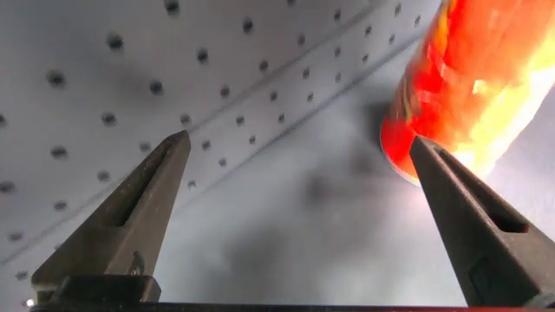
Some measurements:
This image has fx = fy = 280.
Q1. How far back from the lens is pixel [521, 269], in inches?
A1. 2.7in

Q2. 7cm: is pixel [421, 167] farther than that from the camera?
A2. yes

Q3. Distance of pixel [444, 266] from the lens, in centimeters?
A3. 15.6cm

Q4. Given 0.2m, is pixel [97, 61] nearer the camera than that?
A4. yes

